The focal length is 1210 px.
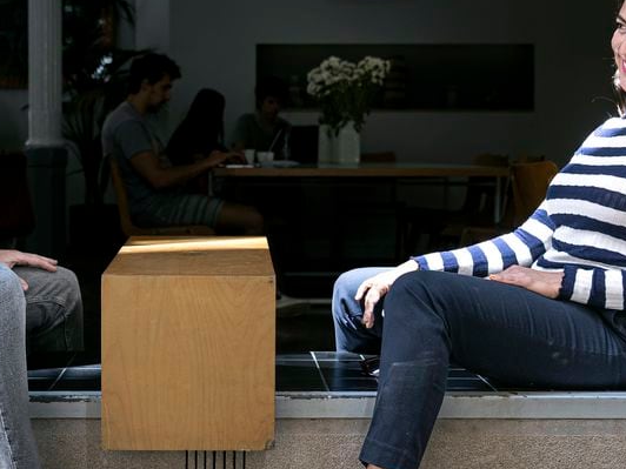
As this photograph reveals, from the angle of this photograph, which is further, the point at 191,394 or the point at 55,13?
the point at 55,13

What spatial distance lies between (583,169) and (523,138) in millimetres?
7964

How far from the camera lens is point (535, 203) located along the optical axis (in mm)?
5192

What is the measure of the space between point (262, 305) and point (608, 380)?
75 cm

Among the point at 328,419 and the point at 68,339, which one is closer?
the point at 328,419

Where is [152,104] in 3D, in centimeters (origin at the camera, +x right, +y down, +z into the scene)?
(-74, -60, 551)

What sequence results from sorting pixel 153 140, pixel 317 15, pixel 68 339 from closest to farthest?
pixel 68 339
pixel 153 140
pixel 317 15

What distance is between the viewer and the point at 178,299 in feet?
7.62

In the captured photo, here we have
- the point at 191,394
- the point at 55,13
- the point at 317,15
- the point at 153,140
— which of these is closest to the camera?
the point at 191,394

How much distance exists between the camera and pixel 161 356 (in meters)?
2.36

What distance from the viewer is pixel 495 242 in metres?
2.84

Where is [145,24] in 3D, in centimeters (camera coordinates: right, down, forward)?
(-149, -187, 1057)

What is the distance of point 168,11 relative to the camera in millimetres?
10471

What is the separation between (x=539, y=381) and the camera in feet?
8.36

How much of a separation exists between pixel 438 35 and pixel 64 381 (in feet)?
26.9

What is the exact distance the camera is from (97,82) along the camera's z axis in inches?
406

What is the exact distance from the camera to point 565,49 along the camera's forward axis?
34.4ft

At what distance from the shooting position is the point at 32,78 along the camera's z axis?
28.7 ft

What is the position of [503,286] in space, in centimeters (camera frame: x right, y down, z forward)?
(38, 10, 249)

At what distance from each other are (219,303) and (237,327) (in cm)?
6

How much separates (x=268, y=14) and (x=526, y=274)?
8.17 m

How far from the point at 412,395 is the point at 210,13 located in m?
8.53

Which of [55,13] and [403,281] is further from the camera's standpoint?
[55,13]
